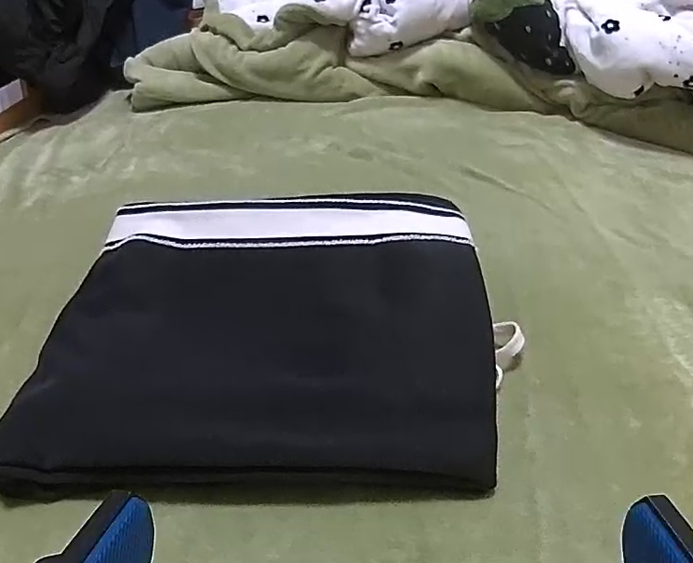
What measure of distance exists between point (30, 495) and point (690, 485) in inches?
16.44

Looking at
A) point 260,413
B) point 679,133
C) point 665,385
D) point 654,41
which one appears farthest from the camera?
point 679,133

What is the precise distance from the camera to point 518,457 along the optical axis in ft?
1.057

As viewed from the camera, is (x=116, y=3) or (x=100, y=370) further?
(x=116, y=3)

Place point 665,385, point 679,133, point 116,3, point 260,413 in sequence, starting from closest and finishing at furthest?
point 260,413
point 665,385
point 679,133
point 116,3

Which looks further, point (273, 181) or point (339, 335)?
point (273, 181)

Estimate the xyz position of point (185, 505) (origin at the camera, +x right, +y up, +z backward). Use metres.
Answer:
(-0.095, -0.128, -0.305)

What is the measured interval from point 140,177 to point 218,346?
42.9 centimetres

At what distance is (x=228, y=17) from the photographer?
3.016 feet

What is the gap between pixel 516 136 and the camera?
0.740m

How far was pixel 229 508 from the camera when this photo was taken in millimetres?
303

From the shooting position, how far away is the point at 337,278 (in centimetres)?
40.9

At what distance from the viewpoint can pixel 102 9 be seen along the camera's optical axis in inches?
37.65

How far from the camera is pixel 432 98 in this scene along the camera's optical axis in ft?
2.846

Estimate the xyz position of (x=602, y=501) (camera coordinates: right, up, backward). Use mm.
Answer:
(147, -125, -289)

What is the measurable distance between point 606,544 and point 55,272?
0.539 metres

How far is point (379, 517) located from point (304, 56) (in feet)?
2.535

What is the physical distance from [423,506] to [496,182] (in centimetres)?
42.3

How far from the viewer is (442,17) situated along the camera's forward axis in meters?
0.824

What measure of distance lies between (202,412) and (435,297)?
170 millimetres

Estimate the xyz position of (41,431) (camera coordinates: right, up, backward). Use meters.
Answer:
(-0.191, -0.088, -0.311)

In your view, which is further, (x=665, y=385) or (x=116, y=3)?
(x=116, y=3)

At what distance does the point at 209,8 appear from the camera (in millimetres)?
1022
